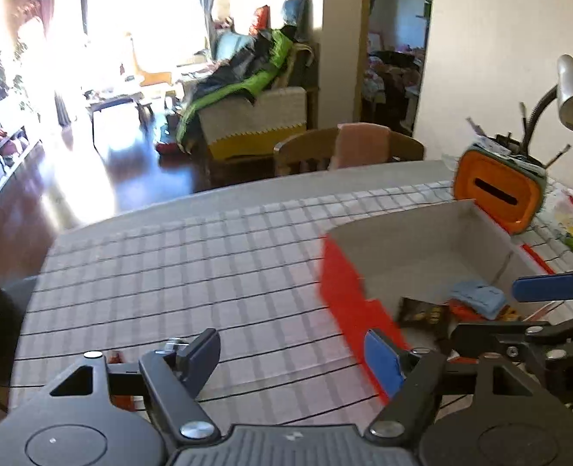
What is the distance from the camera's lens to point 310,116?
2.078m

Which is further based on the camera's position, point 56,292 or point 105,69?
point 105,69

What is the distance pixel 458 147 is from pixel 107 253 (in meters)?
1.170

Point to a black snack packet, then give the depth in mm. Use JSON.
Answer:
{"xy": [422, 315], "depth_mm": 363}

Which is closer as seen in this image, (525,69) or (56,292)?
(56,292)

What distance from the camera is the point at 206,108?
1708 mm

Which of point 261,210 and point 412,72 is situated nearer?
point 261,210

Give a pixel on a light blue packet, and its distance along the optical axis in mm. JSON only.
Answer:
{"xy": [478, 294], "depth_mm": 370}

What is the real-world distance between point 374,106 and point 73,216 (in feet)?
9.833

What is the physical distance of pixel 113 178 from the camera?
2.355 meters

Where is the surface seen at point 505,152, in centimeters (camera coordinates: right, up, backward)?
(42.8, 16.6, -51.8)

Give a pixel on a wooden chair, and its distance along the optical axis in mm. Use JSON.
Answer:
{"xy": [311, 148], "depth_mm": 843}

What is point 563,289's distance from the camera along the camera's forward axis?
149mm

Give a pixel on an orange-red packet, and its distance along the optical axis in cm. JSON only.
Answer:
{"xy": [463, 311], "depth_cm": 37.4}

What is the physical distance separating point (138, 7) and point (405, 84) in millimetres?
3482

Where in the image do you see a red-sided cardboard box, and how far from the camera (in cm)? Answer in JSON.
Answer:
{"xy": [342, 289], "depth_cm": 35.6}

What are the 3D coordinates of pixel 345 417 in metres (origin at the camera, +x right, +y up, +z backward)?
(0.062, -0.193, -0.297)

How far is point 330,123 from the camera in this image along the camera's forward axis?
2.202 m

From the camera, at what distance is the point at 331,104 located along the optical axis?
6.928ft

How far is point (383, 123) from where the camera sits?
3.224 meters

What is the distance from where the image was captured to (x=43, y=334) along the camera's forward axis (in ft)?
1.183

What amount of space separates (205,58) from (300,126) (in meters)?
2.684
